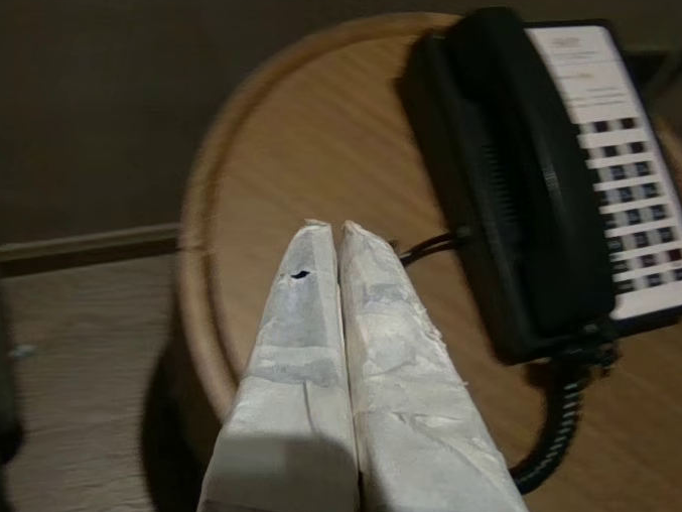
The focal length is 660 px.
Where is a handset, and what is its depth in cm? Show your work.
Pixel: (498, 68)
Opposite edges: (485, 8), (586, 325)
Span in the image = sqrt((586 - 485)**2 + (325 - 8)**2) = 333 px
Actual span ~ 19.9 cm
Depth = focal length * actual span / span in the image = 660 * 19.9 / 333 = 39.4 cm
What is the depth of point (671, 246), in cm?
43.1
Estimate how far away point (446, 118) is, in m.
0.420
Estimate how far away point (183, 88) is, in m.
0.642
